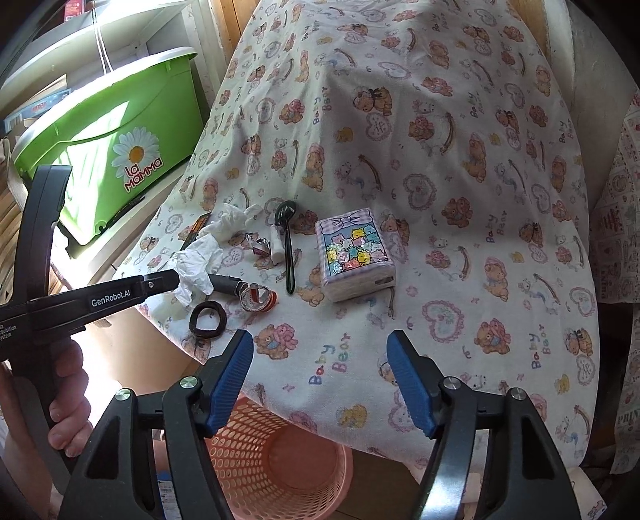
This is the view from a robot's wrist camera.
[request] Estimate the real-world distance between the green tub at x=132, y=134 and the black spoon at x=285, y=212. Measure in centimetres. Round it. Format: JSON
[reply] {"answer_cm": 39}
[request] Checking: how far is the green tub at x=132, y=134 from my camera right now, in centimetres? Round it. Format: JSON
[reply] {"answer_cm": 32}
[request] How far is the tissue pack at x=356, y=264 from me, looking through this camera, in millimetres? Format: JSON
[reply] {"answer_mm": 172}
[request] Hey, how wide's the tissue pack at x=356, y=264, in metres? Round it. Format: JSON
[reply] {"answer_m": 0.05}
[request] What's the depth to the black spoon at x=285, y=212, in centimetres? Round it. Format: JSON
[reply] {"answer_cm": 26}
